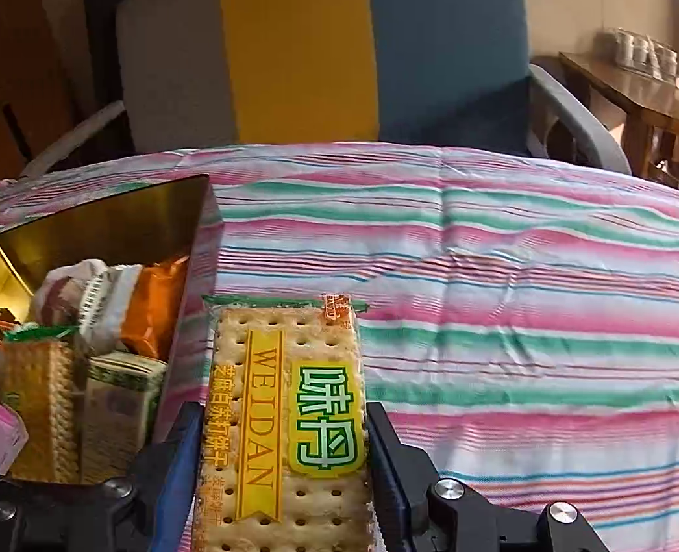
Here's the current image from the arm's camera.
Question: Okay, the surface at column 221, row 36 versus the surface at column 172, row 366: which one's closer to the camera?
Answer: surface at column 172, row 366

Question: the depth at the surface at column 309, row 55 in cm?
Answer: 85.9

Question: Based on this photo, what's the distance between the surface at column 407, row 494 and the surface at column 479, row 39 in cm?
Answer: 96.1

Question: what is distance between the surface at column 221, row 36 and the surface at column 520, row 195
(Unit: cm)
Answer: 87.0

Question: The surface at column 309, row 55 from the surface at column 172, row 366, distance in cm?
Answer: 89.6

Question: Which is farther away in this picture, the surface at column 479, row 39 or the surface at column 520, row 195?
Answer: surface at column 479, row 39

